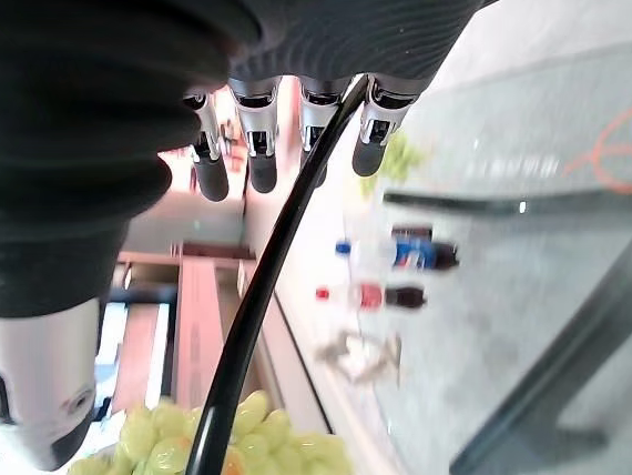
### closest to cam between the spot at (623, 388) and the spot at (49, 424)?
a) the spot at (49, 424) b) the spot at (623, 388)
a

### What distance is the spot at (212, 427) from the camera at?
a) 2.6 in b) 5.2 in
a

### Is distance camera to the spot at (307, 33) smaller than 5 in?
a) Yes b) No
a

